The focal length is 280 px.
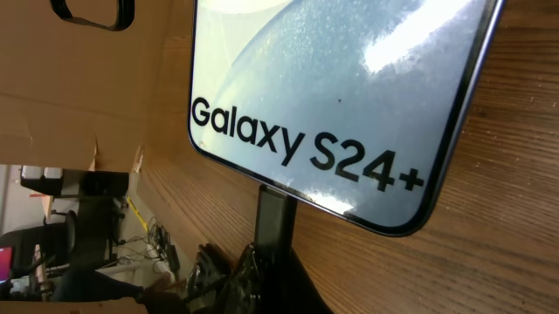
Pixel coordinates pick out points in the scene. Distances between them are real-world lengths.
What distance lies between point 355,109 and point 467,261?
0.725 feet

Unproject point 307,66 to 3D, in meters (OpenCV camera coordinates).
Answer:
(0.008, -0.024, 0.076)

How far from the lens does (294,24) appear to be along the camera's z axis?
7.6 centimetres

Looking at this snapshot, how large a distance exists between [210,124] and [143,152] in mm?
767

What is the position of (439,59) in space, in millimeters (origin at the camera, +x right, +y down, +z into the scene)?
(35, -21, 60)

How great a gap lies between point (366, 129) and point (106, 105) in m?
0.749

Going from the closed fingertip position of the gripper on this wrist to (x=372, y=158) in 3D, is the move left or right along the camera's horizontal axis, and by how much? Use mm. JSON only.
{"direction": "right", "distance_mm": 24}

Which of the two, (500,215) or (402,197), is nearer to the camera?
(402,197)

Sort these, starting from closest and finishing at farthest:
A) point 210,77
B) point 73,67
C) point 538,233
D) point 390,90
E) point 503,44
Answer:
point 390,90 < point 210,77 < point 538,233 < point 503,44 < point 73,67

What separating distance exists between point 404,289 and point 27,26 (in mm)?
735

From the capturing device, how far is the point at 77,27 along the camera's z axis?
578 millimetres

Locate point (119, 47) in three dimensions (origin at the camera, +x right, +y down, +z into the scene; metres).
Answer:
(-0.363, -0.249, 0.646)

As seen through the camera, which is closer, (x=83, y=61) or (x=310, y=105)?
(x=310, y=105)

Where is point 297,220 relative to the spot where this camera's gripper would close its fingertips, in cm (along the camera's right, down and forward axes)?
(2.6, 4.6, 25.9)

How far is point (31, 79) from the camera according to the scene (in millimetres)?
555

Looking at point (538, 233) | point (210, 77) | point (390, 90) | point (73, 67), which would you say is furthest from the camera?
point (73, 67)

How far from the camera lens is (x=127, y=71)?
67.8cm

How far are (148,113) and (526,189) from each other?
77.4cm

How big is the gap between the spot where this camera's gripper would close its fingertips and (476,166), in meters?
0.205

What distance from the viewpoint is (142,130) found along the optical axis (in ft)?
2.501

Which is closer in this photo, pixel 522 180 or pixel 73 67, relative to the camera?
pixel 522 180

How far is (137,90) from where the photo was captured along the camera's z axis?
2.330 ft

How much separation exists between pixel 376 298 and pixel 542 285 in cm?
12.7

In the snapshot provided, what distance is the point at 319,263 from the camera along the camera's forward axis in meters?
0.325

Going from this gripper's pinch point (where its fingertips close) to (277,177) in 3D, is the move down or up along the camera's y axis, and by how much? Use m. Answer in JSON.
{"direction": "up", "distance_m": 0.028}

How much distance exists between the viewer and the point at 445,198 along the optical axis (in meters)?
0.237

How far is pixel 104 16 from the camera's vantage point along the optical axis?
60.4 centimetres
